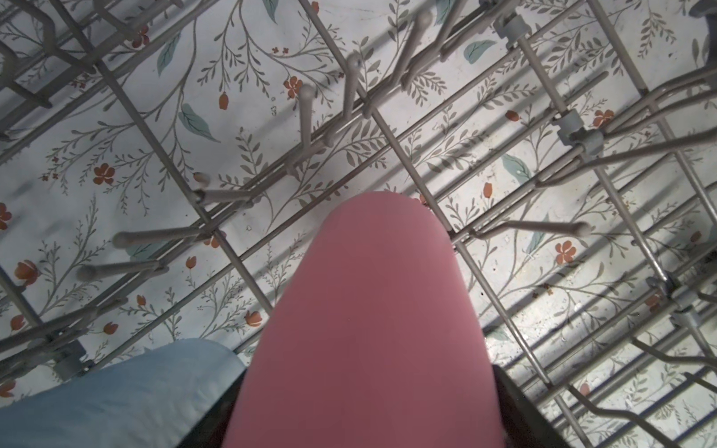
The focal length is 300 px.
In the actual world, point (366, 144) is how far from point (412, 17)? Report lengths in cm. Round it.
About 9 cm
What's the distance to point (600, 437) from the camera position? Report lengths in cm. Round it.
About 21 cm
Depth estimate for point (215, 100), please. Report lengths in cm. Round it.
About 20 cm
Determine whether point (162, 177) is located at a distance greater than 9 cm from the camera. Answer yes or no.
Yes
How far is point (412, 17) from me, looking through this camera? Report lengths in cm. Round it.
About 19 cm
